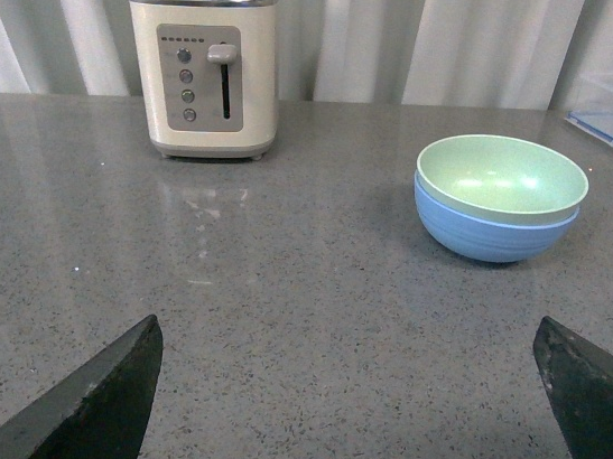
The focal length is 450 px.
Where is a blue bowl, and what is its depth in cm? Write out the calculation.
Pixel: (480, 240)
Opposite edges: (418, 210), (556, 240)
Span in the image = sqrt((556 - 418)^2 + (240 - 210)^2) = 141 px
True span ≈ 10.6 cm
Distance from the camera = focal length * true span / span in the image = 450 * 10.6 / 141 = 33.8 cm
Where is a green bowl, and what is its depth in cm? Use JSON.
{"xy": [493, 178], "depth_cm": 42.5}
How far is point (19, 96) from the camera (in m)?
0.753
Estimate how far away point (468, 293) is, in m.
0.340
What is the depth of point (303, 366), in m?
0.276
